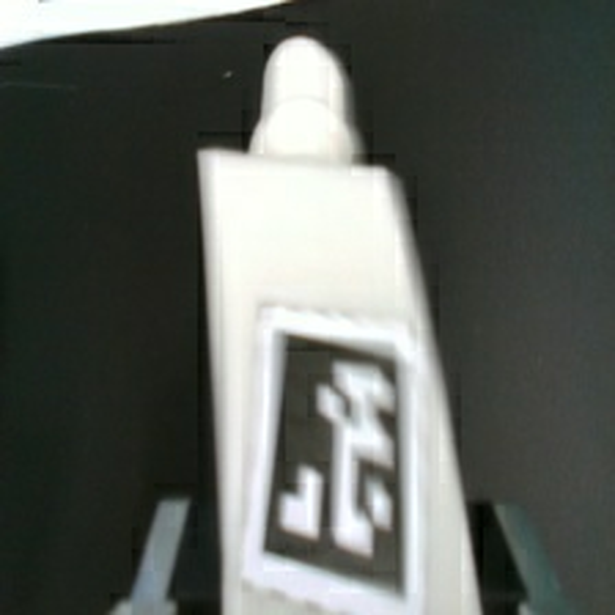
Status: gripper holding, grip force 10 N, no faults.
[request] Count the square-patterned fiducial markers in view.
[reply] There is one fiducial marker.
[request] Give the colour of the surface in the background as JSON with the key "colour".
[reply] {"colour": "black"}
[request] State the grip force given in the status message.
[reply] 10 N
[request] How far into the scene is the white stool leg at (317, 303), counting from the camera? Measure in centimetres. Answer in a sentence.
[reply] The white stool leg at (317, 303) lies at roughly 7.1 centimeters from the camera.
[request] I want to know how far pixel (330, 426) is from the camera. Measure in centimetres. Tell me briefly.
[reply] The photo places pixel (330, 426) at a depth of 6.4 centimeters.
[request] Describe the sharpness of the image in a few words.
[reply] Blurry and low resolution
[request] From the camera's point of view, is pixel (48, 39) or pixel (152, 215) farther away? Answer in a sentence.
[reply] Between pixel (152, 215) and pixel (48, 39), the more distant from the lens is pixel (48, 39).
